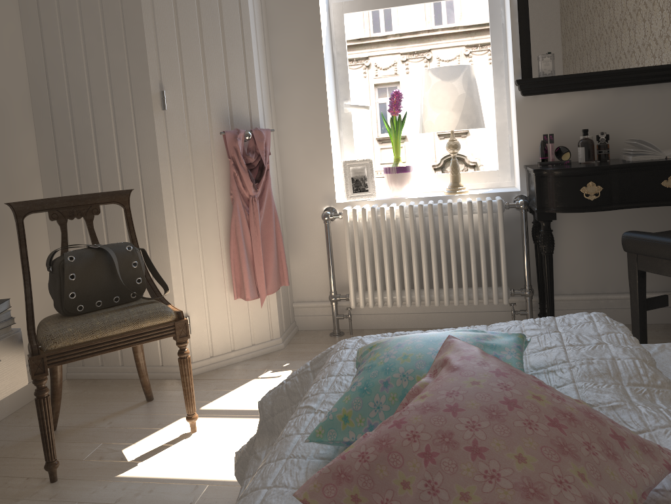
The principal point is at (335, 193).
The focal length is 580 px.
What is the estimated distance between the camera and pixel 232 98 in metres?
2.77

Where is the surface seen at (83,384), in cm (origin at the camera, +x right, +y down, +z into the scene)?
(-117, 88, 269)

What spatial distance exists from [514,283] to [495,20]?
4.56 feet

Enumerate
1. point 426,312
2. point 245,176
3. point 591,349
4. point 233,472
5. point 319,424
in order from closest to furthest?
point 319,424, point 591,349, point 233,472, point 245,176, point 426,312

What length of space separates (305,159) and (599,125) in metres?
1.48

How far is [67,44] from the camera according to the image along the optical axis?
2611 mm

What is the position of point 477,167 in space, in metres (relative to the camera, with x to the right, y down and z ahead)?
(0.78, -0.14, 3.19)

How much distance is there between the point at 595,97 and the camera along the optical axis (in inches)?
110

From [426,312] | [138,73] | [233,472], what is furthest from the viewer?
[426,312]

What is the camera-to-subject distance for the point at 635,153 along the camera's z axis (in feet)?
8.32

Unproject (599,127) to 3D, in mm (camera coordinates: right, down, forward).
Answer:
(1284, -320, 2808)

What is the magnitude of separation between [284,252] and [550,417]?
226 centimetres

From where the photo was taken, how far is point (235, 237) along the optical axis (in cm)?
273

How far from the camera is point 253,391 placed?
2443 mm

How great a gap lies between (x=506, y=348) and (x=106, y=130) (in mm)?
2150

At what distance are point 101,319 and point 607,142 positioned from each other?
91.7 inches

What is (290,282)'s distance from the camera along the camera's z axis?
125 inches

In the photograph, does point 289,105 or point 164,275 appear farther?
point 289,105

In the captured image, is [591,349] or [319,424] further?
[591,349]

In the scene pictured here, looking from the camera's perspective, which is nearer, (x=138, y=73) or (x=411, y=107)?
(x=138, y=73)

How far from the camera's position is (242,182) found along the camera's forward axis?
2753mm

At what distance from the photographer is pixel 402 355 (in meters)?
1.01

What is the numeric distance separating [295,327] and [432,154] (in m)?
1.22
